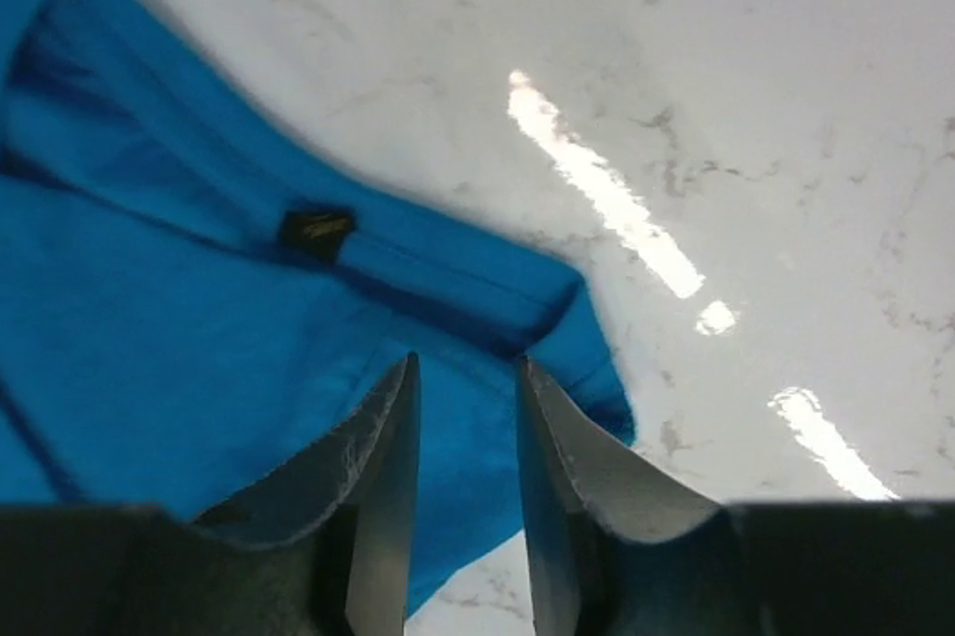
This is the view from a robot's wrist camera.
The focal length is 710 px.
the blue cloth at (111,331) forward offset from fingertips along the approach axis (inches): 1.4
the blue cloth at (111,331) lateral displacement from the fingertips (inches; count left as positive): 3.9
